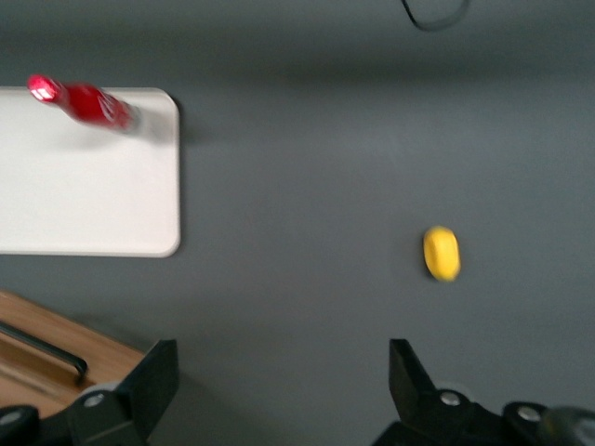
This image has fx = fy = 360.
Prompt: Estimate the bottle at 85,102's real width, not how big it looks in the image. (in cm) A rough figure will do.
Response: 5cm.

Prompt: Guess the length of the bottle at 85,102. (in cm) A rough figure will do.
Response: 16cm.

